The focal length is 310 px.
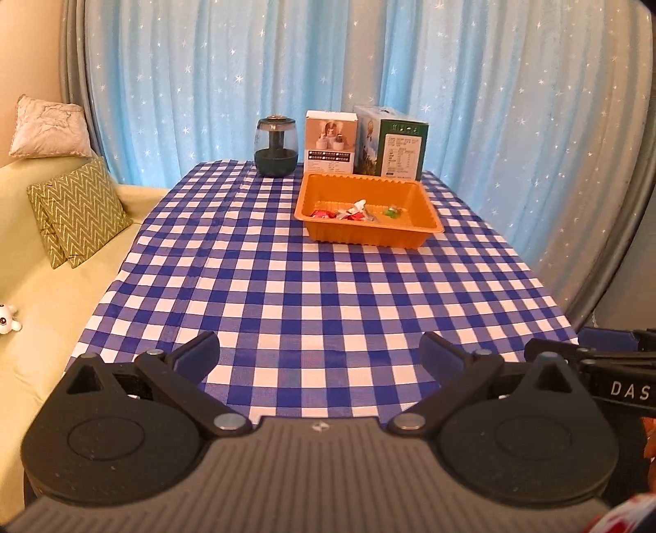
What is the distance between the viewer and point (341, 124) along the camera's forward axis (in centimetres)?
72.4

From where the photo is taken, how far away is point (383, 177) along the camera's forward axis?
72.8cm

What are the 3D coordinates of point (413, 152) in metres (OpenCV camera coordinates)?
(0.230, -0.263, 0.695)

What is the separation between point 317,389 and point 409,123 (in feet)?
2.00

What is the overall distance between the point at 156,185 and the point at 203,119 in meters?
0.45

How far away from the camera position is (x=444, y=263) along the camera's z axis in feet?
1.79

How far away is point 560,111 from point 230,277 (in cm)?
119.0

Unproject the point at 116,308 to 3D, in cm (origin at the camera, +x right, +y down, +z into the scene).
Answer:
(-31.4, 7.5, 39.4)

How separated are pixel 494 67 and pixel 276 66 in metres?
0.75

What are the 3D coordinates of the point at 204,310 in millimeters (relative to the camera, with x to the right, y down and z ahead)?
(-166, 73, 416)

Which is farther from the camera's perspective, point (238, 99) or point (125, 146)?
point (125, 146)

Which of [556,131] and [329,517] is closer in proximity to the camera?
[329,517]

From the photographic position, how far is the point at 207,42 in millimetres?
880

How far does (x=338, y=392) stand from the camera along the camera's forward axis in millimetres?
326

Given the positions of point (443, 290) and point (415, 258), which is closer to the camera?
point (443, 290)

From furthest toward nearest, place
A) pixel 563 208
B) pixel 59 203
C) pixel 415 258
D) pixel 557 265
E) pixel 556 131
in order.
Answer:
pixel 557 265 → pixel 563 208 → pixel 59 203 → pixel 556 131 → pixel 415 258

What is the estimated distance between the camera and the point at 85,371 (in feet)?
0.23

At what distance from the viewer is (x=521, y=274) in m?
0.52

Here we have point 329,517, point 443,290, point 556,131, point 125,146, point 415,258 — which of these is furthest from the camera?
point 125,146

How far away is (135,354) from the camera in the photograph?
336 millimetres

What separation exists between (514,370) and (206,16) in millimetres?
1296

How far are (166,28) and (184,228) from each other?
3.183 ft

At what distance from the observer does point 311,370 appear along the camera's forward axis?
0.35 meters
